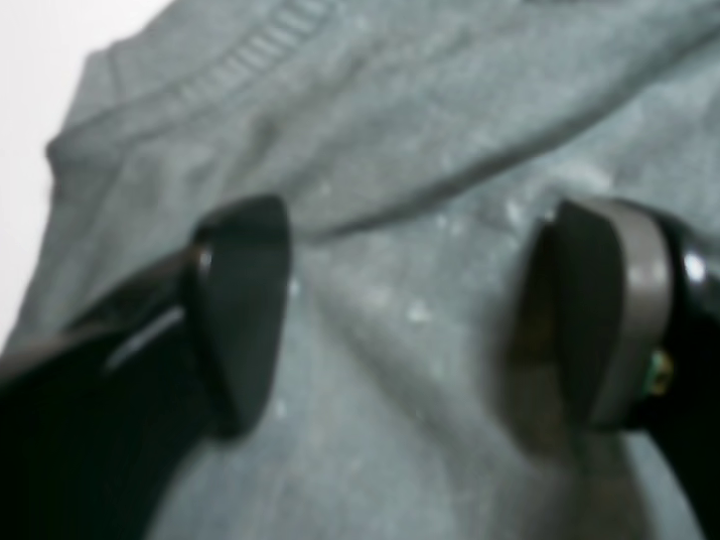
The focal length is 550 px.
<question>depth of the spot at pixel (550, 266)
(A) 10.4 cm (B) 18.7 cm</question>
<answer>A</answer>
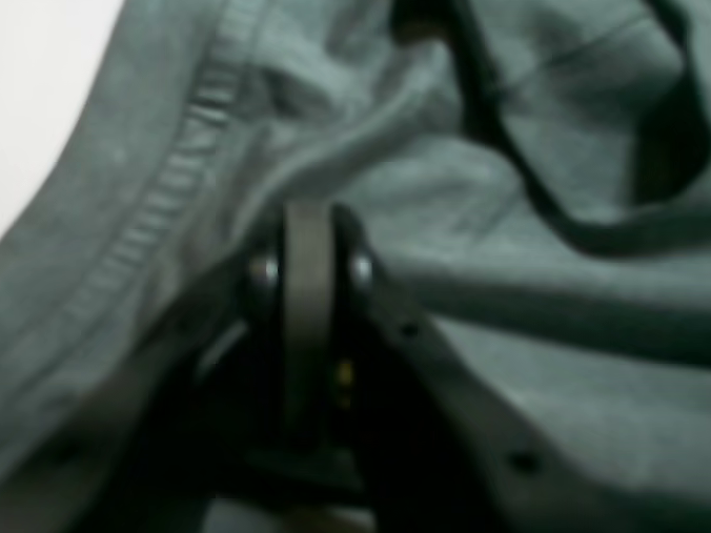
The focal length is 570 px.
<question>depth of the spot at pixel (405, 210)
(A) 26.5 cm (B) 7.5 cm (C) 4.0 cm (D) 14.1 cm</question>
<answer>D</answer>
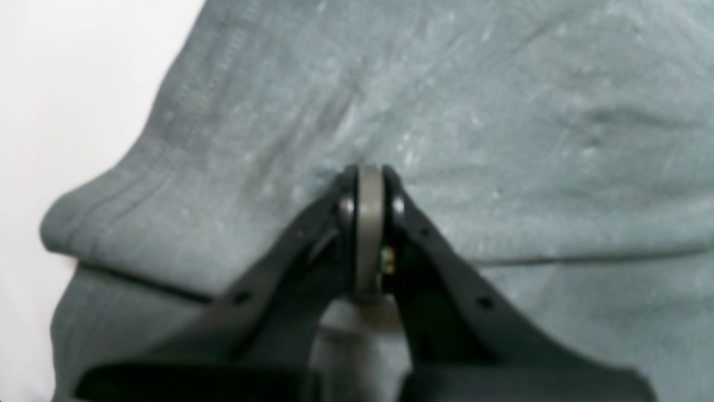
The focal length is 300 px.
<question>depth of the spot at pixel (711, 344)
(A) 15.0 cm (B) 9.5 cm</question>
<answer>A</answer>
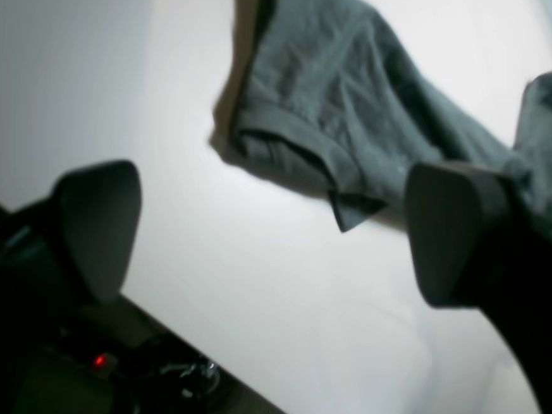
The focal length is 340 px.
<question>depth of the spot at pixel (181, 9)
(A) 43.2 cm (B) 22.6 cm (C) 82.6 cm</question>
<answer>B</answer>
